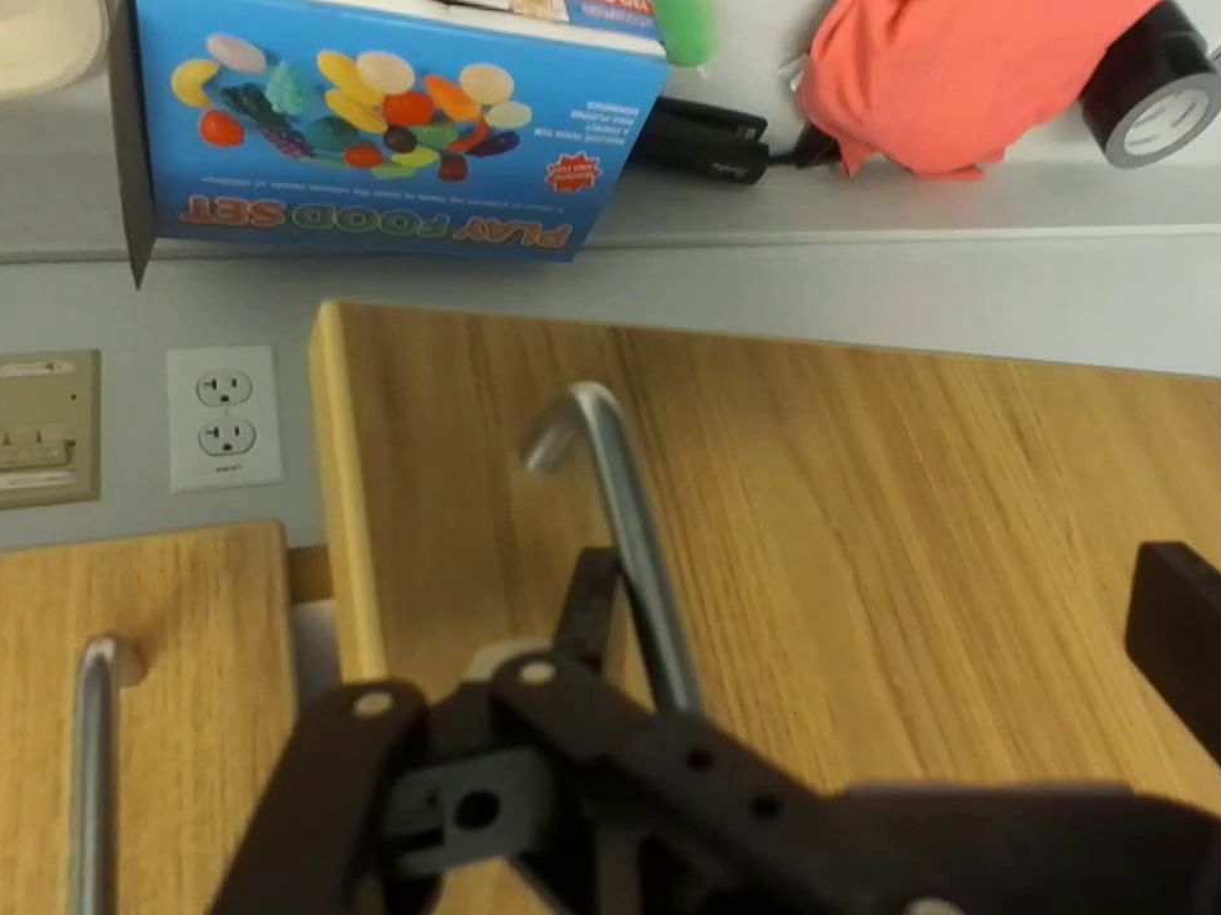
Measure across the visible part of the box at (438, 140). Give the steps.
Physical span ≈ 29.0 cm
Edges: (117, 140), (634, 140)
Span in the image = 634 − 117 = 517 px
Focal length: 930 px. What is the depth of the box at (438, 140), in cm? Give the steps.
Depth = focal length × physical span ÷ span in the image = 930 × 29.0 ÷ 517 = 52.2 cm
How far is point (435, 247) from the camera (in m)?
0.668
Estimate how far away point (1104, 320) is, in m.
0.960
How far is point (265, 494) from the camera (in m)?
0.627
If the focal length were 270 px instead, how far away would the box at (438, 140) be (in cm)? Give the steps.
Depth = focal length × physical span ÷ span in the image = 270 × 29.0 ÷ 517 = 15.1 cm
